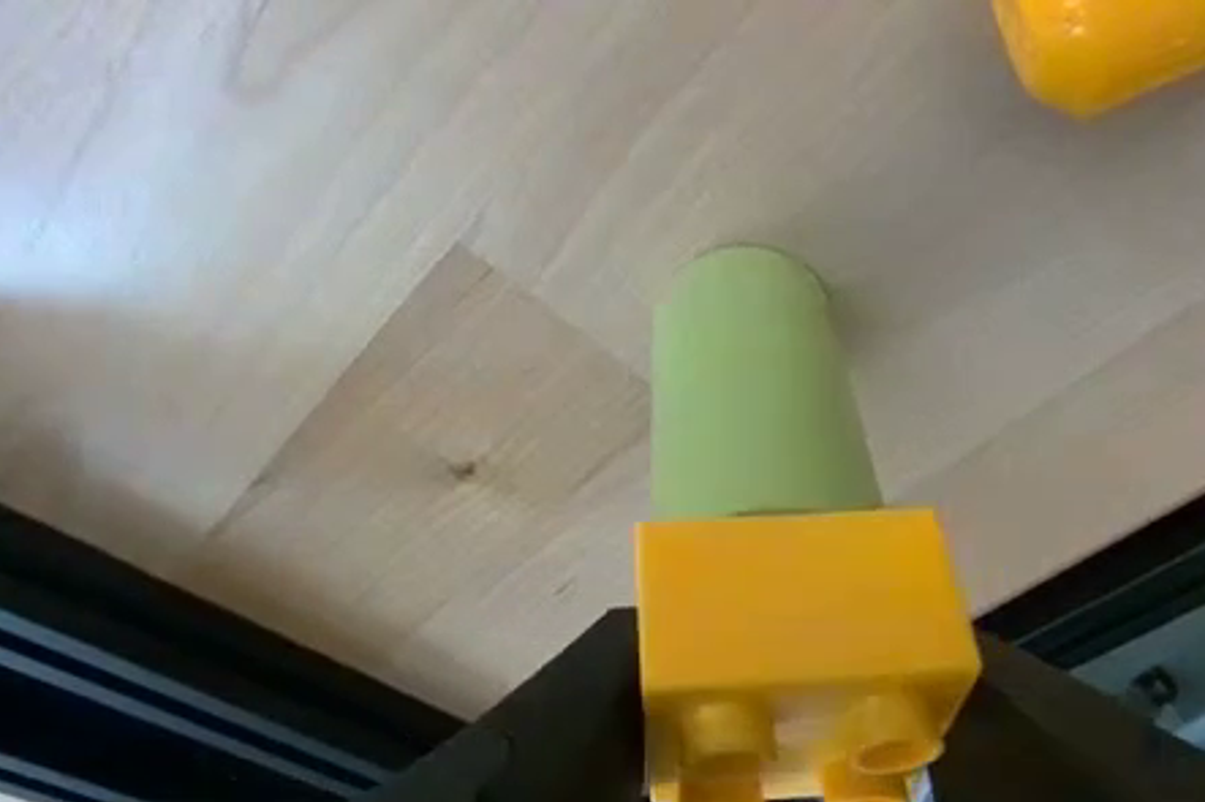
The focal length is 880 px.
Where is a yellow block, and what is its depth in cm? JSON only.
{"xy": [809, 637], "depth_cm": 8.3}
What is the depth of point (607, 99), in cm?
12.3
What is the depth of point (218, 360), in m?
0.153
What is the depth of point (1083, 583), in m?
0.195
